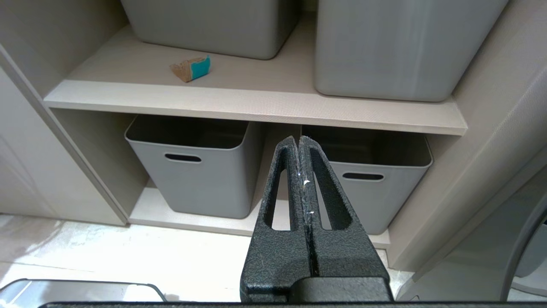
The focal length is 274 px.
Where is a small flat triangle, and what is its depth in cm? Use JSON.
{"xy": [190, 68], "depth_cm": 50.9}
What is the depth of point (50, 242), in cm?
75.5
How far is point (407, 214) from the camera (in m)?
0.647
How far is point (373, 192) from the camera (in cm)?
59.9
